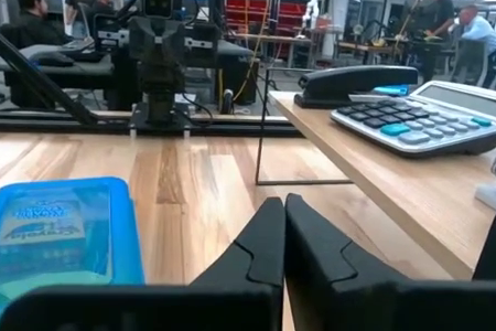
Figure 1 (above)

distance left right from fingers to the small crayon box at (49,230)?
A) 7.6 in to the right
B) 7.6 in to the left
B)
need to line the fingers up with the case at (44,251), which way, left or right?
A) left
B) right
A)
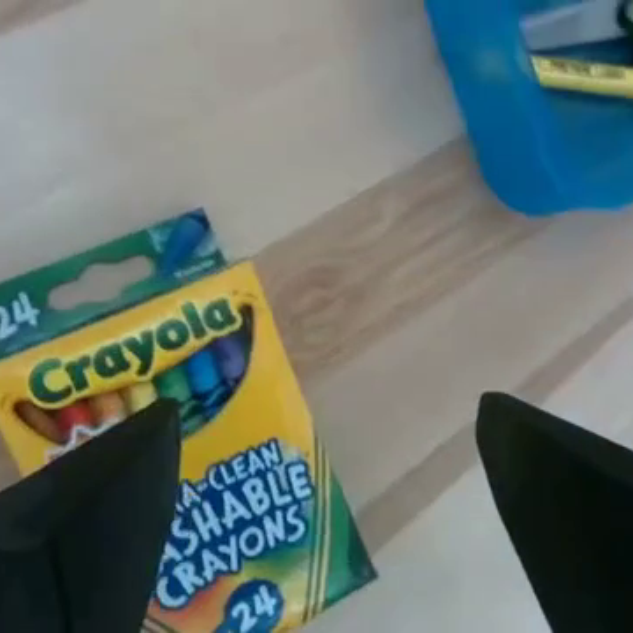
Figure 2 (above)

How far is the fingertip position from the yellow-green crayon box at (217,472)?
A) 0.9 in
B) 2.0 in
B)
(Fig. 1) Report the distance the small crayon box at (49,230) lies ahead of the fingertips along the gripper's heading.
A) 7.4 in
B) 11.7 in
A)
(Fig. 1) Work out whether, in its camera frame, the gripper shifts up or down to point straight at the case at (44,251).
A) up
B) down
B)
